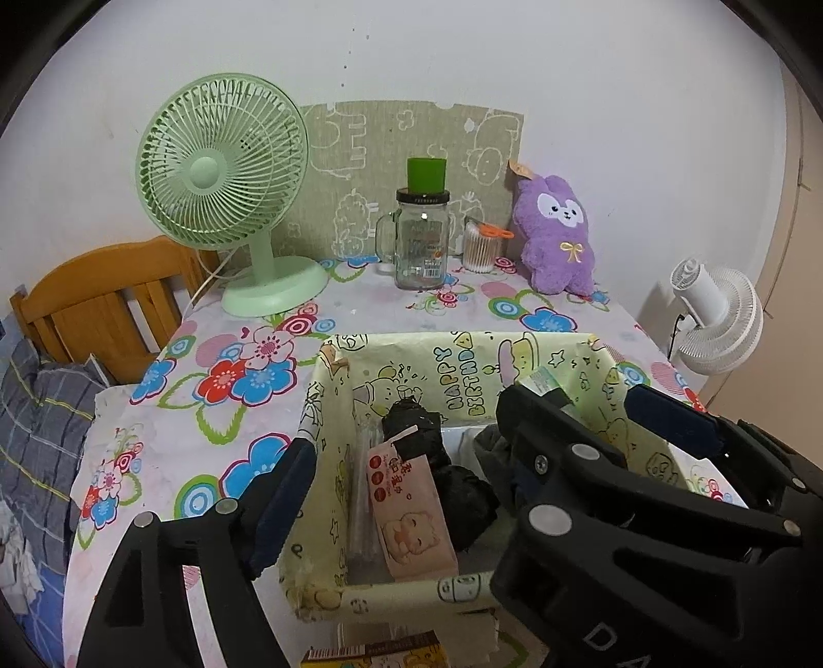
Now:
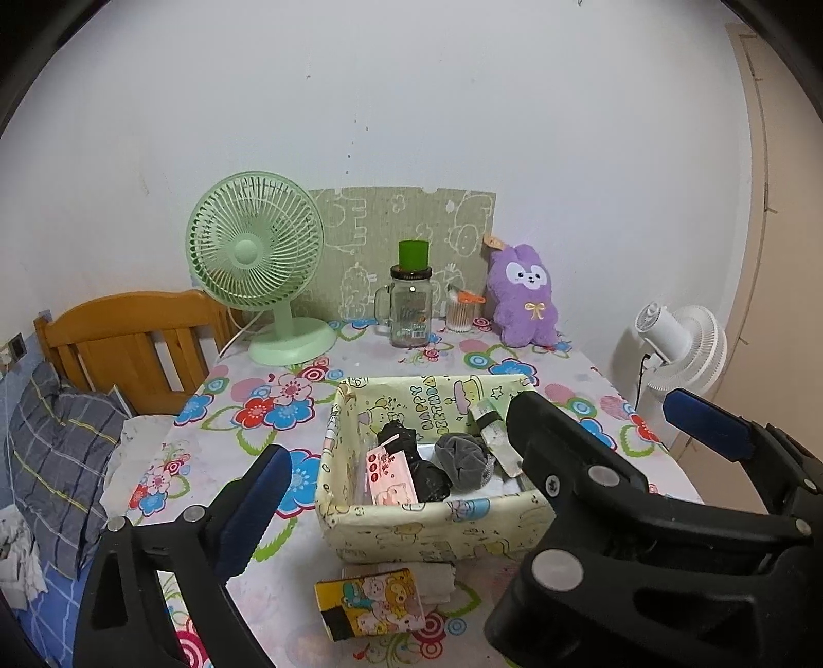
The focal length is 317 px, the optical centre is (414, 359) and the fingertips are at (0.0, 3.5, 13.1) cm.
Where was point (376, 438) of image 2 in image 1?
[380, 423]
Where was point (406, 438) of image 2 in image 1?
[426, 428]
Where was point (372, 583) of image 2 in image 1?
[383, 665]
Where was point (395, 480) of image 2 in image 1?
[414, 504]
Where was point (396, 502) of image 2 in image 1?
[416, 543]
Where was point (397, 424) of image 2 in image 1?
[412, 403]
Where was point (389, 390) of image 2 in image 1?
[400, 353]
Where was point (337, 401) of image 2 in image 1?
[318, 375]
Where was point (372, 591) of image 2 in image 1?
out of view
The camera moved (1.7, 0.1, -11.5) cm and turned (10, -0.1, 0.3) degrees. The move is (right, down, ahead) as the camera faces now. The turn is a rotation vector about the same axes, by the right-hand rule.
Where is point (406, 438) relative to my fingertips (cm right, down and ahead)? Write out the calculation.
In image 1: (426, 428)
Lens distortion: small
Corrected for the turn = (426, 428) rotated by (-10, 0.1, -0.3) degrees = (428, 489)
Parallax in y = 489 - 438 = 51 px
Pixels from centre = 489 - 359 = 130 px
Depth = (focal length * move down - pixels from centre * move ahead) / parallax = (317 * 0.1 - 130 * (-11.5)) / 51 = (31.7 - (-1495)) / 51 = 1526.7 / 51 = 29.9 cm
Right of the camera ~ -0.8 cm
Down from the camera ~ 7.7 cm
Offset = (right, down, depth) - fingertips = (-0.8, 7.7, 29.9) - (0.0, 3.5, 13.1) = (-0.8, 4.2, 16.8) cm
Between the fingers? no
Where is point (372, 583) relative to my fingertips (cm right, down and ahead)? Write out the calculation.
In image 1: (383, 665)
Lens distortion: too large to triangulate
Depth ~ 18.7 cm
Right of the camera ~ -3.1 cm
Down from the camera ~ 16.4 cm
Offset = (right, down, depth) - fingertips = (-3.1, 16.4, 18.7) - (0.0, 3.5, 13.1) = (-3.1, 12.9, 5.6) cm
Between the fingers? no
